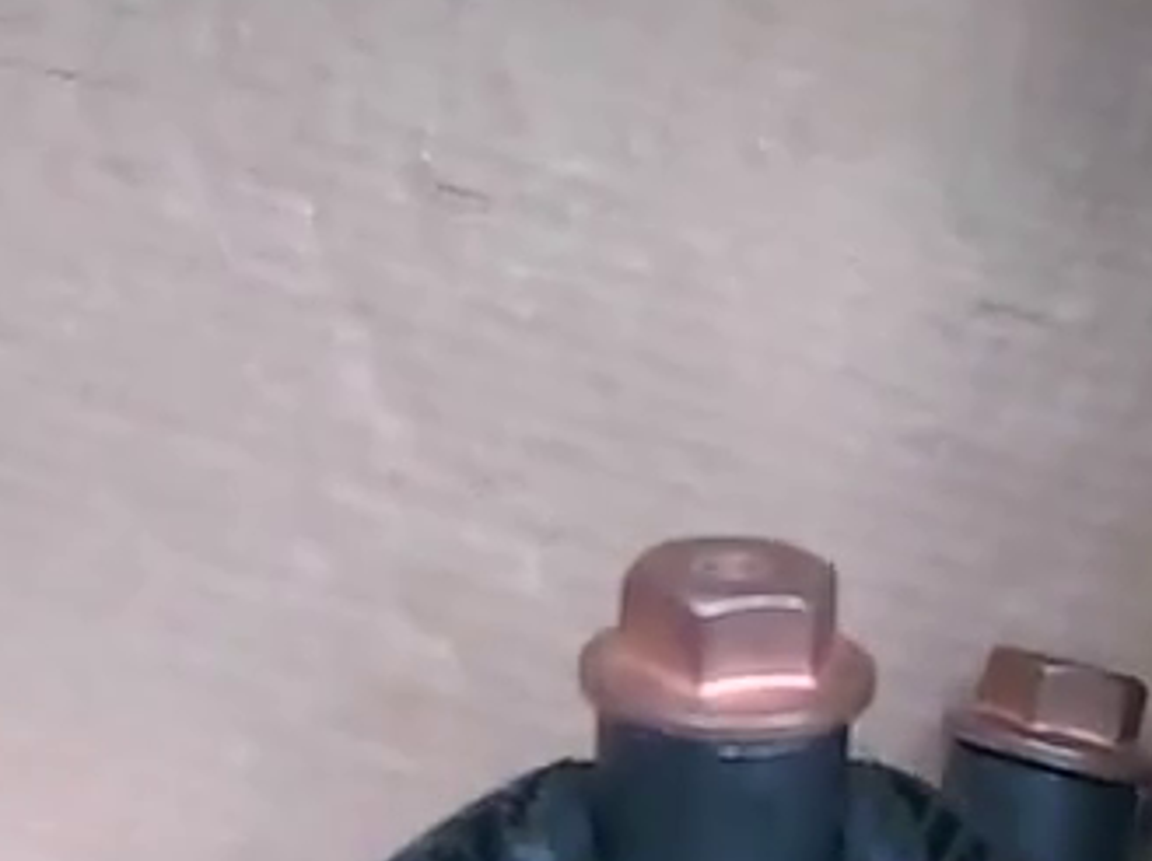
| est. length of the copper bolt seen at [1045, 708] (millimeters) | 16 |
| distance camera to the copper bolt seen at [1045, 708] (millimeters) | 147 |
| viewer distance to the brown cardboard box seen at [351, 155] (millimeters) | 166 |
